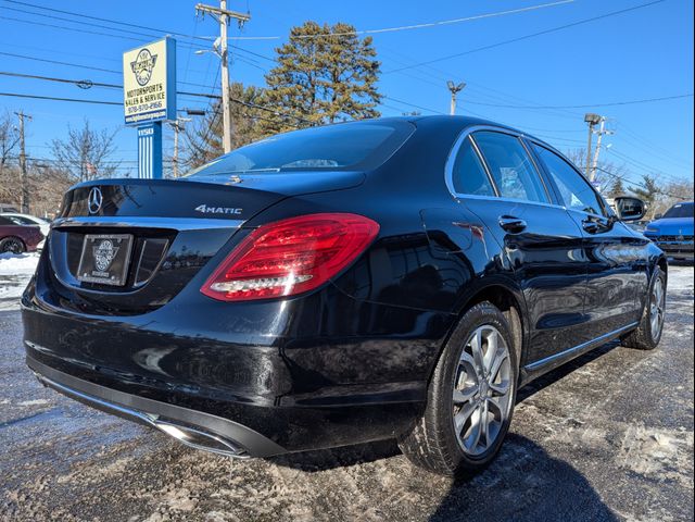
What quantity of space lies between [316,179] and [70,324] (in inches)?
41.9

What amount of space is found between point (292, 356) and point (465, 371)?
3.19 feet

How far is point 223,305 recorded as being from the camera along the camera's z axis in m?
1.69

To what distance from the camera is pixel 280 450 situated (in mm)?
1716

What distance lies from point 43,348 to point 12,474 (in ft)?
2.11

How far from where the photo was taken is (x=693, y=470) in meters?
2.51

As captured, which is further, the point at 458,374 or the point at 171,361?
the point at 458,374

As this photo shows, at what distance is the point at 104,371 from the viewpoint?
187cm

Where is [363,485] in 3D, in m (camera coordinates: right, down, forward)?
(0.07, 0.95, 2.25)

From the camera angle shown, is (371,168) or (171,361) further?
(371,168)

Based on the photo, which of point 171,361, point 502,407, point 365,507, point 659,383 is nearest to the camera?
point 171,361

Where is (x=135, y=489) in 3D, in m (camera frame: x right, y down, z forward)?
(-0.87, 0.94, 2.19)

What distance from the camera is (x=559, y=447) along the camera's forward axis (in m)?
2.68

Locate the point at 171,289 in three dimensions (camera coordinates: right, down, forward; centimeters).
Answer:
(-59, 10, 178)

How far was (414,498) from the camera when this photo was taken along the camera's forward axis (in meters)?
2.15

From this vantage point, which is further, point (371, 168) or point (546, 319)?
point (546, 319)

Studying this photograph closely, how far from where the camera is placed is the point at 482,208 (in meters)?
2.46

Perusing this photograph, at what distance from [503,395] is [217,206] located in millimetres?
1616

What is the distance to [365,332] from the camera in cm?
179

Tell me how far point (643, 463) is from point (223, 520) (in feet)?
6.43

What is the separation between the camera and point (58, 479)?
227 centimetres

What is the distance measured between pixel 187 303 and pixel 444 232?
1029 mm

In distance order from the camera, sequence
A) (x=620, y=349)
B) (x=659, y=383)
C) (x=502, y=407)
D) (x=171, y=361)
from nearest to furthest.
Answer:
(x=171, y=361) < (x=502, y=407) < (x=659, y=383) < (x=620, y=349)
